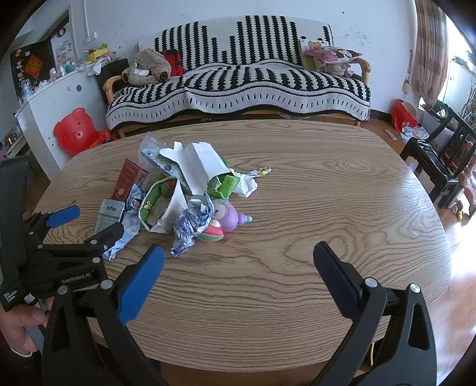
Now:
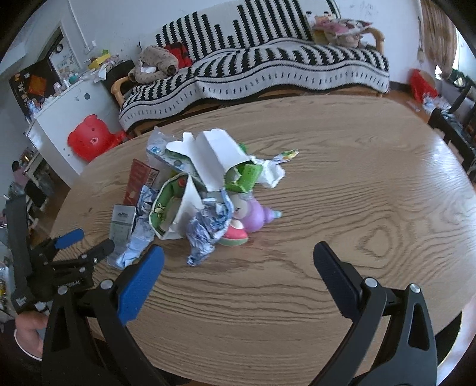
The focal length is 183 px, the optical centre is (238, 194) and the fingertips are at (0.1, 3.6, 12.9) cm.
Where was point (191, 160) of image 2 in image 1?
[179, 167]
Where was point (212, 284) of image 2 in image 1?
[190, 274]
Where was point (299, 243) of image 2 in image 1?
[265, 244]
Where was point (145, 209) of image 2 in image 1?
[133, 205]
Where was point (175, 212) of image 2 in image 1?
[163, 209]
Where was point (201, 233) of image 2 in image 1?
[187, 226]
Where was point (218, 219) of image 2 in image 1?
[201, 216]
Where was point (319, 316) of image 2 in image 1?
[282, 305]
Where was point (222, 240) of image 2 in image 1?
[202, 235]
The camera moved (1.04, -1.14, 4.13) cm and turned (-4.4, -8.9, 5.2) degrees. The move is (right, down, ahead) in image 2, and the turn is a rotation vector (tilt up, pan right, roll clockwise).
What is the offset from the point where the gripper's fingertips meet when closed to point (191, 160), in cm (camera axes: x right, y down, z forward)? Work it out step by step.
Same point in image 1: (179, 167)
Lens distortion: too large to triangulate
Estimated depth ≈ 24.1 cm
Right of the camera ≈ -6.5 cm
Down from the camera ≈ -4.6 cm
Offset = (right, down, depth) - fingertips = (-6.5, -4.6, 24.1) - (0.1, 3.6, 12.9) = (-6.6, -8.2, 11.2) cm
Is that point where the fingertips would close? no
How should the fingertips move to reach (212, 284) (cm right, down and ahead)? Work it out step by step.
Same point in image 1: (190, 274)
Lens distortion: small
Without the rotation = (190, 274) rotated by (4.4, 8.9, -5.2) degrees = (227, 259)
Parallax in y = 259 - 284 = -25 px
Pixels from centre = 259 - 194 = 65 px
Depth = (focal length × move down - pixels from centre × move ahead) / parallax = (183 × (-1.14) - 65 × 4.13) / (-25) = (-208.62 - 268.45) / (-25) = -477.07 / (-25) = 19.1 cm
Right of the camera ≈ -3.0 cm
Down from the camera ≈ 10.4 cm
Offset = (right, down, depth) - fingertips = (-3.0, 10.4, 19.1) - (0.1, 3.6, 12.9) = (-3.1, 6.8, 6.2) cm
Is that point where the fingertips would close? no
